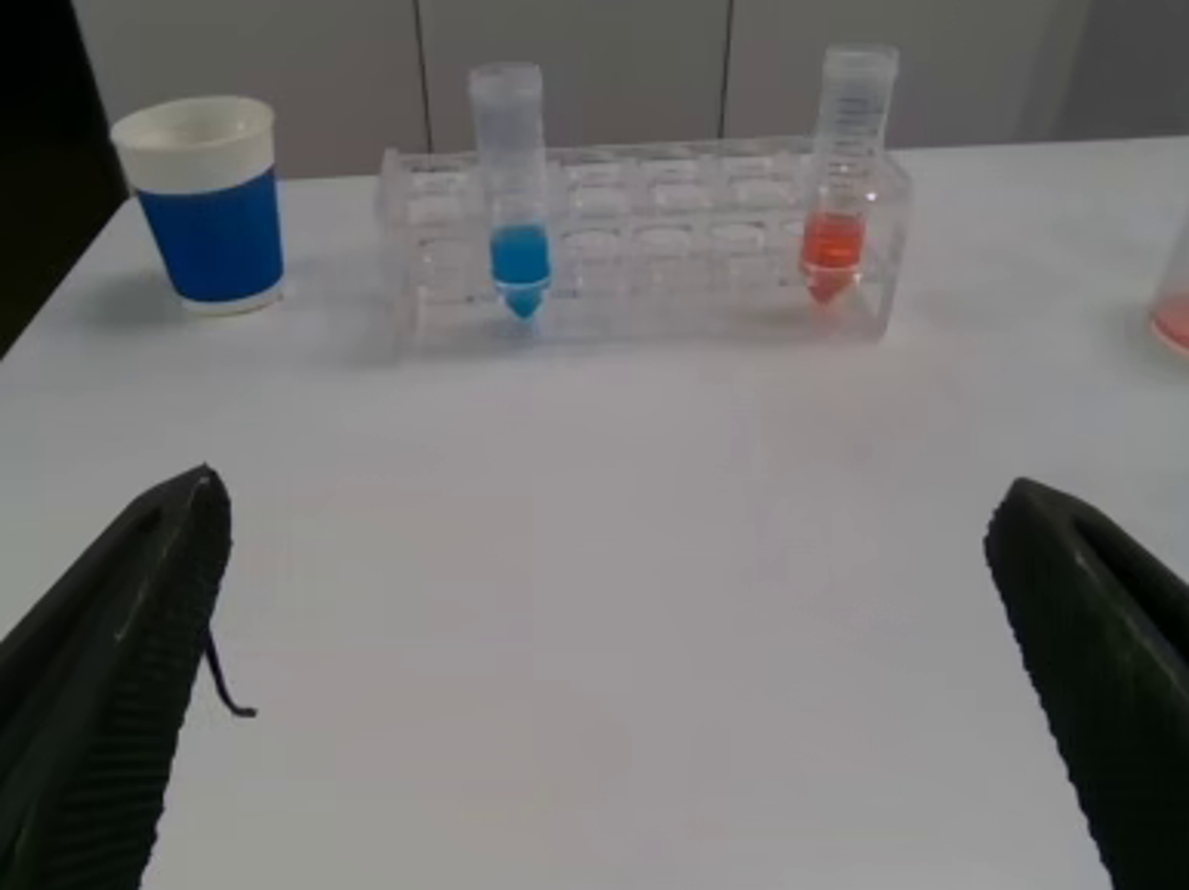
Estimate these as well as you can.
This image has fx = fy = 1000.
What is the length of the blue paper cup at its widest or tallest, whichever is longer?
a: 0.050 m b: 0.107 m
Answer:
b
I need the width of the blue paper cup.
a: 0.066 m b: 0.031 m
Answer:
a
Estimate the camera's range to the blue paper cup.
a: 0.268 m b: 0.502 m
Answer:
b
